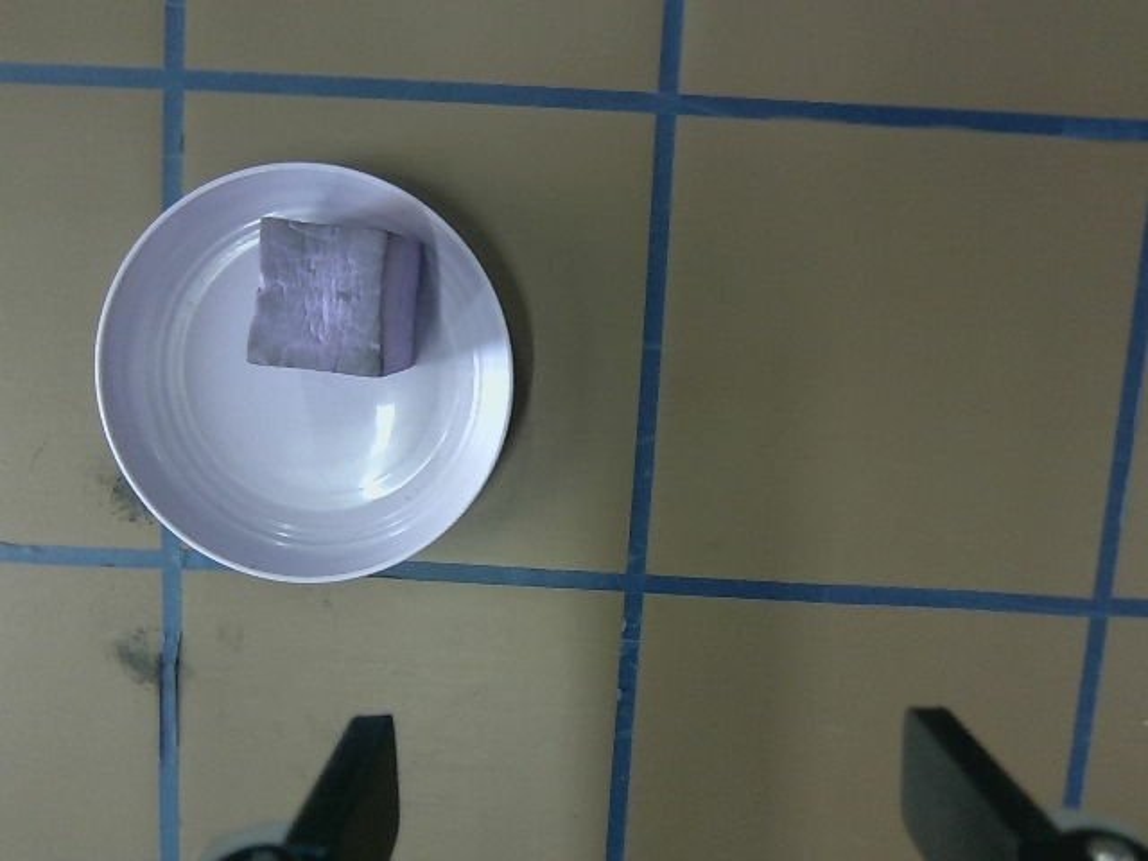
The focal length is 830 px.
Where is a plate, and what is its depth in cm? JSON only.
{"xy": [309, 476], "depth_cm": 42.1}
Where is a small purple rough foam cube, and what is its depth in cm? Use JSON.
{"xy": [336, 300], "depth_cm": 34.7}
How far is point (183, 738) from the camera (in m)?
0.439
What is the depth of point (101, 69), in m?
0.402
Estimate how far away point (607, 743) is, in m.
0.437
